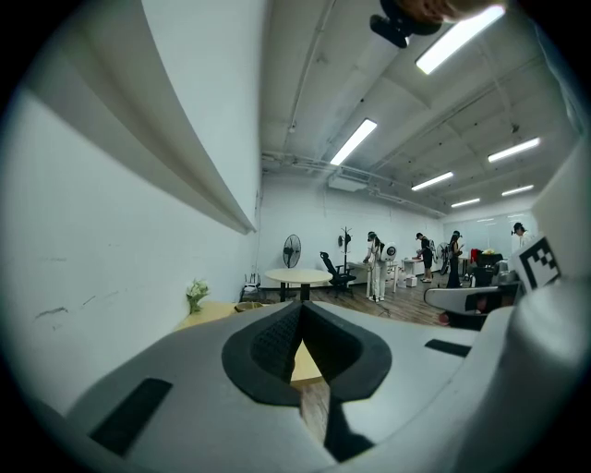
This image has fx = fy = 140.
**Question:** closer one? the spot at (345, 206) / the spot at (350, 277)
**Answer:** spot at (350, 277)

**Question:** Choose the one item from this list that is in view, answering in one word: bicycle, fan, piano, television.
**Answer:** Fan

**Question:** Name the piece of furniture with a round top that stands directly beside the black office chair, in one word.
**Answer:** Table

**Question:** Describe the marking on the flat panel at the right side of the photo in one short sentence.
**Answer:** It has a black and white square-patterned marker on it.

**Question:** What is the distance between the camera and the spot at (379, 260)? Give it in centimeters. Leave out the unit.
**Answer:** 276

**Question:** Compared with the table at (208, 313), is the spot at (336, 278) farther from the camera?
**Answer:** Yes.

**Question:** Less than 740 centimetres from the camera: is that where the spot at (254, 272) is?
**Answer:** Yes.

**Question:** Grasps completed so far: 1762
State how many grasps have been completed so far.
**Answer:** 1762 grasps

